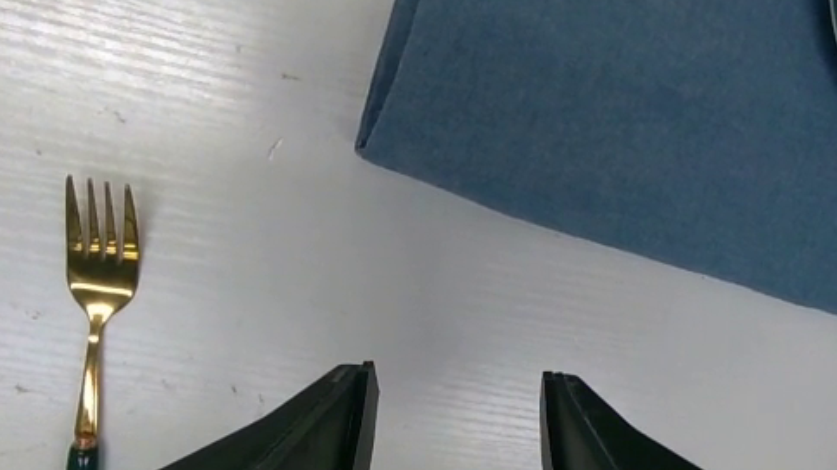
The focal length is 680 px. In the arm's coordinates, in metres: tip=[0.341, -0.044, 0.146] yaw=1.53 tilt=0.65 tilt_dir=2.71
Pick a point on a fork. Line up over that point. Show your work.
Fork: pixel (102, 268)
Where the gripper would land: (373, 259)
Error right in the image ≈ -0.098 m
Error up in the image ≈ 0.003 m
Image right, in the arm's axes = (cos(yaw), sin(yaw)) = (cos(1.53), sin(1.53)) = (0.041, 0.999)
Image up, in the arm's axes = (-sin(yaw), cos(yaw)) = (-0.999, 0.041)
Move = error right · image right + error up · image up = -0.098 · (0.041, 0.999) + 0.003 · (-0.999, 0.041) = (-0.007, -0.098) m
Goal = tip + move = (0.341, -0.044) + (-0.007, -0.098) = (0.334, -0.142) m
Distance to move = √((-0.007)² + (-0.098)²) = 0.098 m
Already lined up (within 0.02 m)? 0.098 ≥ 0.02, so no
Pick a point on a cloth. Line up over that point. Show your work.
Cloth: pixel (609, 64)
Where the gripper would land: (373, 259)
Error right in the image ≈ 0.093 m
Error up in the image ≈ 0.075 m
Image right, in the arm's axes = (cos(yaw), sin(yaw)) = (cos(1.53), sin(1.53)) = (0.041, 0.999)
Image up, in the arm's axes = (-sin(yaw), cos(yaw)) = (-0.999, 0.041)
Move = error right · image right + error up · image up = 0.093 · (0.041, 0.999) + 0.075 · (-0.999, 0.041) = (-0.071, 0.096) m
Goal = tip + move = (0.341, -0.044) + (-0.071, 0.096) = (0.270, 0.052) m
Distance to move = √((-0.071)² + 0.096²) = 0.119 m
Already lined up (within 0.02 m)? 0.119 ≥ 0.02, so no
